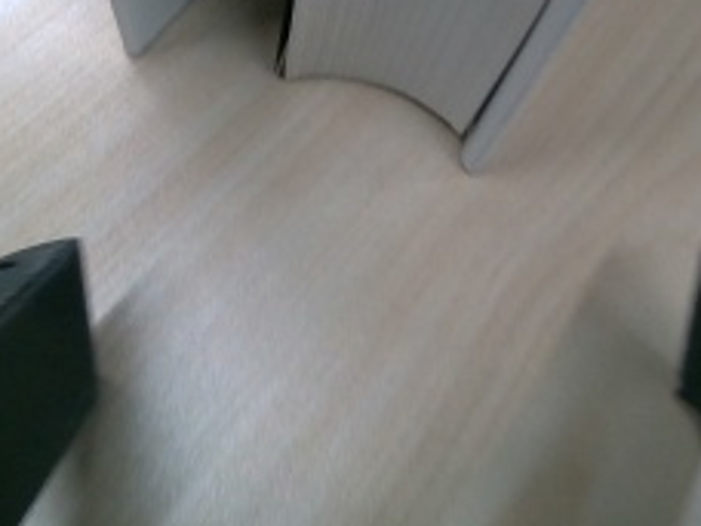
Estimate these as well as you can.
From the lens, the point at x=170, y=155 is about 11.7cm away.
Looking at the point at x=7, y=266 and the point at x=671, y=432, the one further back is the point at x=671, y=432.
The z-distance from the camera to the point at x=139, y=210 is 11.2cm.
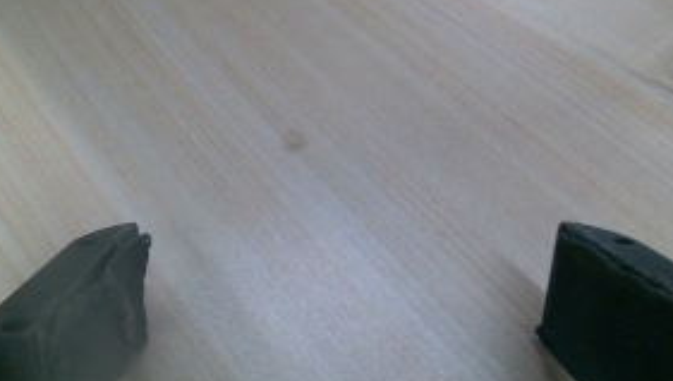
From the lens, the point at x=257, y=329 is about 10.0cm away.
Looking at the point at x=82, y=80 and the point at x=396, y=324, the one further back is the point at x=82, y=80.
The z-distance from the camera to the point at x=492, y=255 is 11.1cm.
